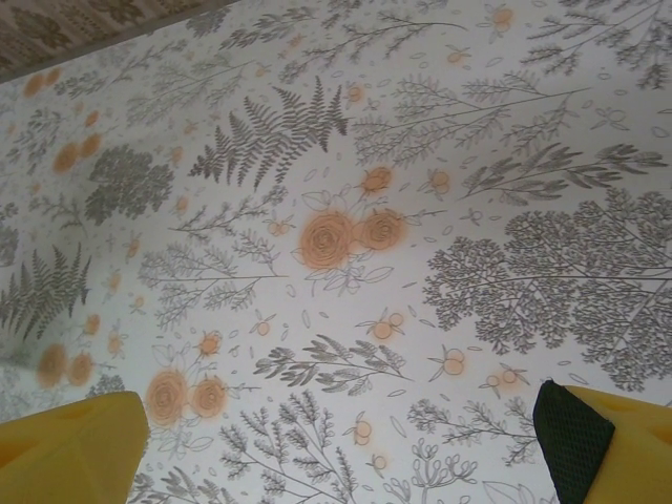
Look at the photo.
<question>By how much does the camera's distance to the surface at x=37, y=184 exceed its distance to the surface at x=172, y=249? Tell me briefly.</question>
<answer>Around 123 millimeters, I think.</answer>
<question>How far back from the lens is the surface at x=530, y=48? Tell me briefly.</question>
<answer>It's about 276 millimeters away.</answer>
<question>If I'm looking through this camera, how far away is the surface at x=37, y=195? Tell me briefly.</question>
<answer>472 millimeters.</answer>
<question>Camera distance of the surface at x=164, y=46? Tell me briefly.</question>
<answer>Depth: 458 millimeters.</answer>
<question>What distance separates the surface at x=150, y=193 from the camera? Tell me briefly.</question>
<answer>About 390 millimeters from the camera.</answer>
<question>Distance of the surface at x=485, y=279 from the lens? Tell me briefly.</question>
<answer>It's about 244 millimeters away.</answer>
